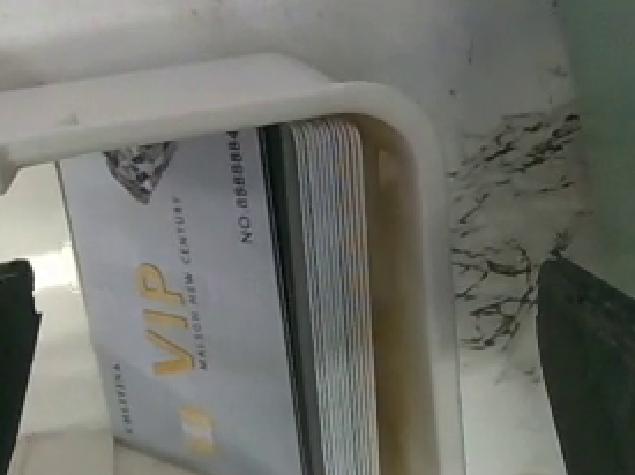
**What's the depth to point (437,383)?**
0.170 m

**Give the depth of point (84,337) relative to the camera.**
0.219 m

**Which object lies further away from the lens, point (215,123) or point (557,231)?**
point (557,231)

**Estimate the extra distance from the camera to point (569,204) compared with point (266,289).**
0.050 m

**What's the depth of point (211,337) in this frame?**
0.190 m

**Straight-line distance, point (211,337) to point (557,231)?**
0.094 m

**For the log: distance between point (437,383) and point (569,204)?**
0.078 m

